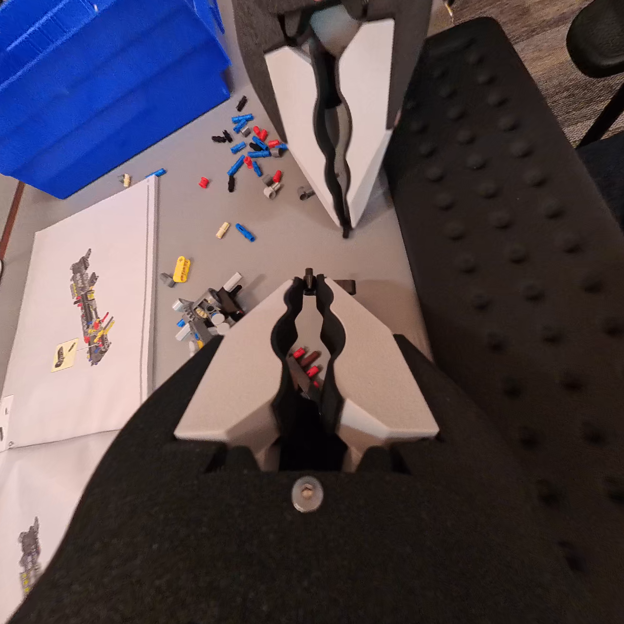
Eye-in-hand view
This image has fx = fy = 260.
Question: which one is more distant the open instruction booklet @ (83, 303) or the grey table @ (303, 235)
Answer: the open instruction booklet

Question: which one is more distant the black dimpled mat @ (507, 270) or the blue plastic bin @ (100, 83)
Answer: the blue plastic bin

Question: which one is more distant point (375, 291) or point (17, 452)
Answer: point (17, 452)

